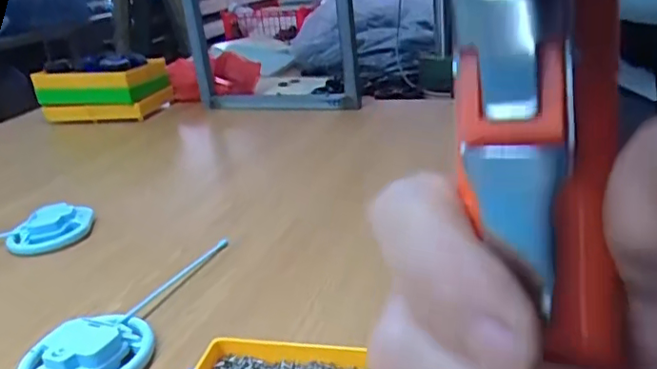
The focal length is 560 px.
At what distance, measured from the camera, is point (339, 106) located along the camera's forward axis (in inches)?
45.09

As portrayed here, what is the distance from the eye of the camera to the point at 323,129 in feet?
4.023

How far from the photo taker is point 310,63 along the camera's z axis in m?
1.745

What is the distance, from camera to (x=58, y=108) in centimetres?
127.6

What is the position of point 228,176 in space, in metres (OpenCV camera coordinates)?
(-0.243, -0.020, 1.368)

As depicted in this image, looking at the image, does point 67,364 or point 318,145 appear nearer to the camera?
point 67,364

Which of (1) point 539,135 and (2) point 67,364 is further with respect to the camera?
(2) point 67,364

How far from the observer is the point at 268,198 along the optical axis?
1.399 metres

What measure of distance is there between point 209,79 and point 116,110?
0.227m

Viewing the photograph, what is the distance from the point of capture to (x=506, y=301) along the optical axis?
97mm

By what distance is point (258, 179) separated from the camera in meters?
1.362

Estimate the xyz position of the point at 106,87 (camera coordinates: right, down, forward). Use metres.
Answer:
(-0.480, -0.209, 1.209)

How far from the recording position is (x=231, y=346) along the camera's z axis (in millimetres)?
406

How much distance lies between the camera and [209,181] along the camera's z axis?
1.384 meters

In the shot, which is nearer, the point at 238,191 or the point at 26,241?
the point at 26,241

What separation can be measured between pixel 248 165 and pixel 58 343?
0.907 meters

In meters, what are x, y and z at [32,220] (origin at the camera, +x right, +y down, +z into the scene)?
(-0.380, 0.046, 0.719)

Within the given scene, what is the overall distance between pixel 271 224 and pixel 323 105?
15.61 inches

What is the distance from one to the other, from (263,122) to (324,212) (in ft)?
0.969

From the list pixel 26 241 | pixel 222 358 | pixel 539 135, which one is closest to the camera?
pixel 539 135

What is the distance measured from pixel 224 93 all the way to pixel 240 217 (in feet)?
1.050

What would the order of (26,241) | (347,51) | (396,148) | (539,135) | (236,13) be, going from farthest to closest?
1. (236,13)
2. (396,148)
3. (347,51)
4. (26,241)
5. (539,135)
